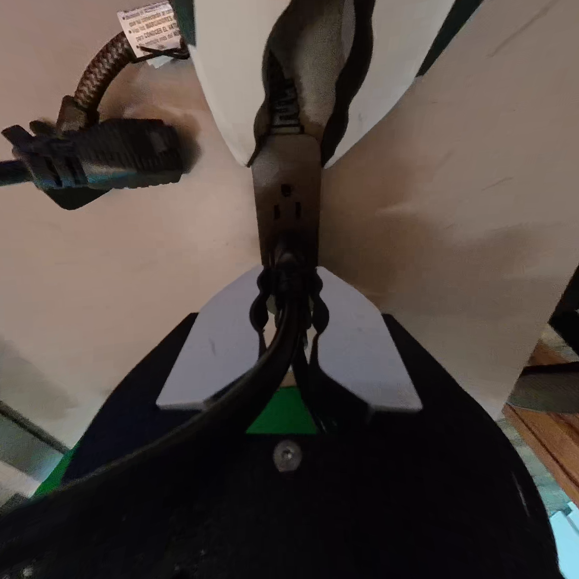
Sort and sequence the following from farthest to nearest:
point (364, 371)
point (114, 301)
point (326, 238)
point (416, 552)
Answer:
1. point (114, 301)
2. point (326, 238)
3. point (364, 371)
4. point (416, 552)

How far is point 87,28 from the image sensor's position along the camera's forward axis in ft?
0.39

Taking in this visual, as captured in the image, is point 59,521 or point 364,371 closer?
point 59,521

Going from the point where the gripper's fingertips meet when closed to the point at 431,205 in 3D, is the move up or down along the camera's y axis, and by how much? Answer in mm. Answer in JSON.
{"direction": "up", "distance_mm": 49}

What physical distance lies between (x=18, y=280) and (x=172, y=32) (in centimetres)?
21.1

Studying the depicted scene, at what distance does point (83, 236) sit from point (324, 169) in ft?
0.58

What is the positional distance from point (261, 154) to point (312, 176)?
30mm

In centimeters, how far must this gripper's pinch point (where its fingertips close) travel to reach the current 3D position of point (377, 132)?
9.9

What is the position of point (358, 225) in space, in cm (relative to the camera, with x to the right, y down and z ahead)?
(5.0, -4.7, 17.7)

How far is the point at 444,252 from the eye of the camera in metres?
0.19

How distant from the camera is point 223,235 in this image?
177 millimetres

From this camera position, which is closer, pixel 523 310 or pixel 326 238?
pixel 326 238

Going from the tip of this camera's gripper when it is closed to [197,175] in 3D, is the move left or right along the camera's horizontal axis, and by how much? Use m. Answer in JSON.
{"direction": "left", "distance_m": 0.058}

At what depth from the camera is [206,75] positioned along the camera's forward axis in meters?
0.08

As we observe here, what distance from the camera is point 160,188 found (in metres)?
0.16

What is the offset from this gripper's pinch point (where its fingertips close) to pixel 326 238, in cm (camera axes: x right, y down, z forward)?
(2.8, -2.7, 3.9)

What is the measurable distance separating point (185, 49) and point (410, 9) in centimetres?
9.5

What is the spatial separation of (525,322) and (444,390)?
0.815ft

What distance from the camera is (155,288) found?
0.20m

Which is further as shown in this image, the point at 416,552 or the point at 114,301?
the point at 114,301

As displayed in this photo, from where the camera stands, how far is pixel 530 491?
12.6 centimetres

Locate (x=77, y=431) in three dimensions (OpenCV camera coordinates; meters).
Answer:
(-0.275, 0.184, 0.314)

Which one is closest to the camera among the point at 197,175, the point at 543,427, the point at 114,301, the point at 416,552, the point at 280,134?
the point at 416,552

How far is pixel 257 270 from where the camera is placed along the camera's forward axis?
0.12 m

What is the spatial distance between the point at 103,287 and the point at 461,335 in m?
0.33

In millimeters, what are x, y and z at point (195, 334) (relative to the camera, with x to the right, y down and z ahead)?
(-32, 15, 83)

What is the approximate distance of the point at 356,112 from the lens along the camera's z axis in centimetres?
10.4
